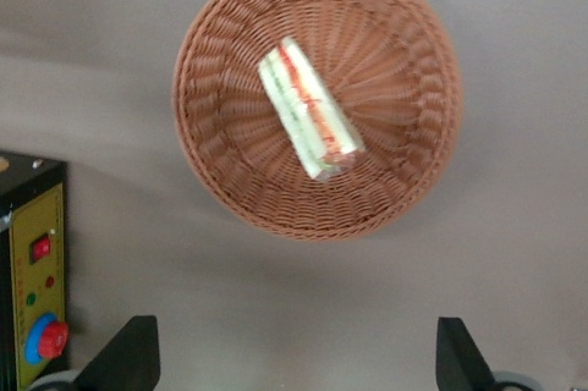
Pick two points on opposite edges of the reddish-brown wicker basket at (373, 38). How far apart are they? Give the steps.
Actual span ≈ 28.9 cm
Edges: (174, 97), (461, 97)
Apparent span = 461 - 174 = 287 px
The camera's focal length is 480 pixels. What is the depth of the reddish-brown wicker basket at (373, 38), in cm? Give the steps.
Distance from the camera = focal length * actual span / apparent span = 480 * 28.9 / 287 = 48.3 cm
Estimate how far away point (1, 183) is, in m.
0.47
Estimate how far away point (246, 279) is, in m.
0.61
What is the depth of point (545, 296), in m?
0.61
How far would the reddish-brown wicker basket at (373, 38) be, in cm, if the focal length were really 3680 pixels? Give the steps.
Distance from the camera = focal length * actual span / apparent span = 3680 * 28.9 / 287 = 370.6 cm
